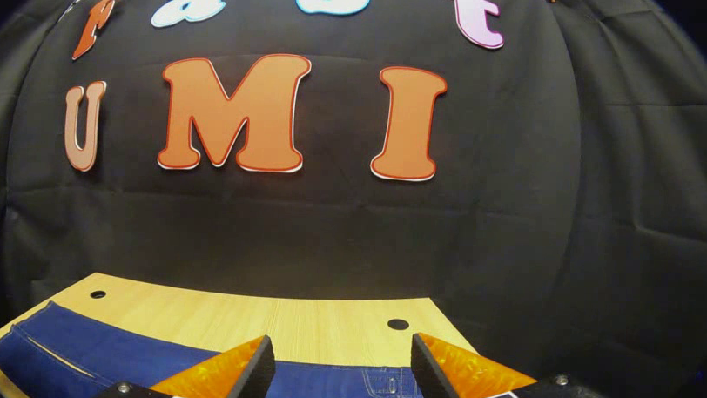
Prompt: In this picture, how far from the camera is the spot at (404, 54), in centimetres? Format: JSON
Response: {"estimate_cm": 60}

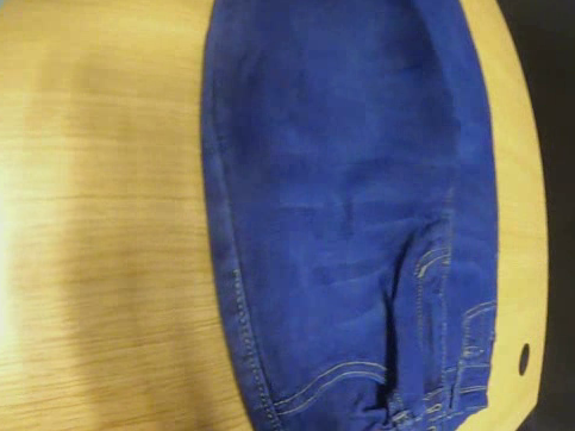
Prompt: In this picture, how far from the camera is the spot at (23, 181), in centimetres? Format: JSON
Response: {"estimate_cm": 12}

